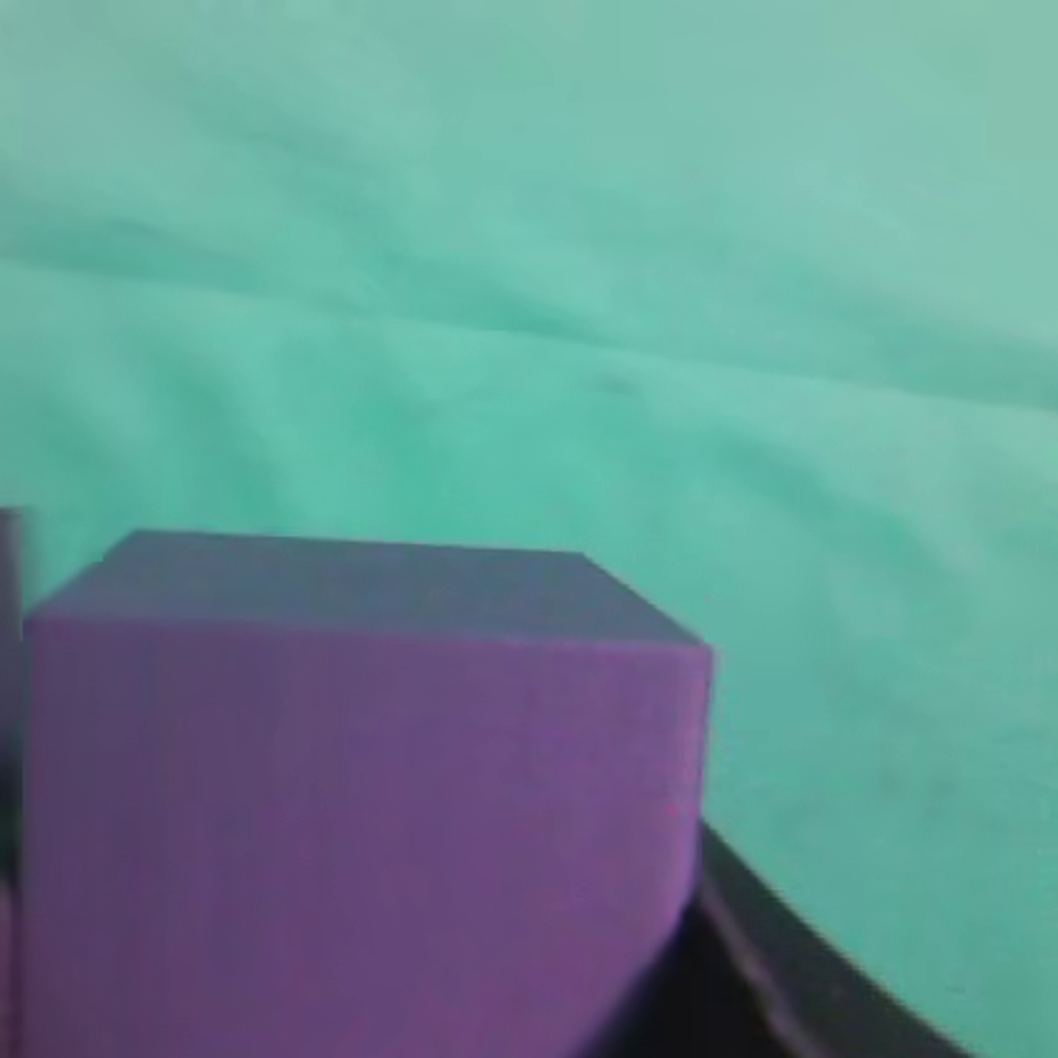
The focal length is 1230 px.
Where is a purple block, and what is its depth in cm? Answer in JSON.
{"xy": [362, 796], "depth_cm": 9.5}
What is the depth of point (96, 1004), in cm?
9.7
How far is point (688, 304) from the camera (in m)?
0.25
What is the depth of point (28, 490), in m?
0.27
